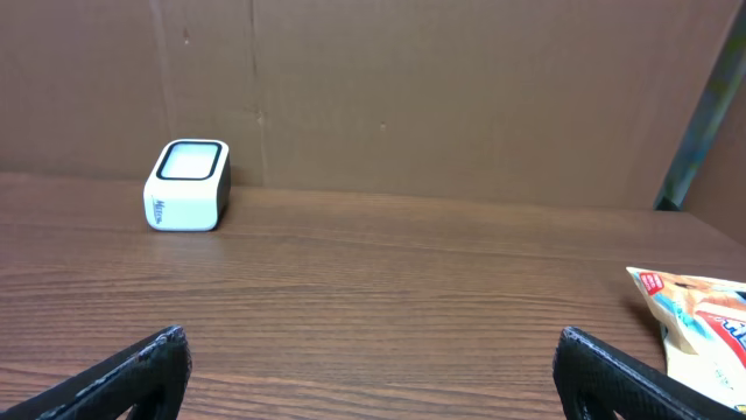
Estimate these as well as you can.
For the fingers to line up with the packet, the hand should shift 11.7 inches to the right.
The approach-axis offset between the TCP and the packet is 8.1 inches.
